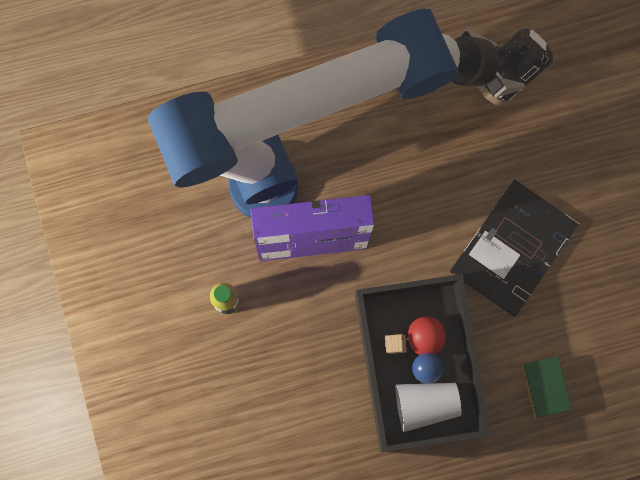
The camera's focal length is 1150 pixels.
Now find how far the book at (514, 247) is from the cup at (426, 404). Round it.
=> 36 cm
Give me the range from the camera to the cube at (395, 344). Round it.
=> 212 cm
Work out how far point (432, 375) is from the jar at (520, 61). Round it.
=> 59 cm
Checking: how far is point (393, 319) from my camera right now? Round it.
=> 219 cm
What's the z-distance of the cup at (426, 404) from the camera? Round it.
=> 208 cm
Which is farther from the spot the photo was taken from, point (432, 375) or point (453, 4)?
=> Point (453, 4)
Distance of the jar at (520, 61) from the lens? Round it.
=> 206 cm
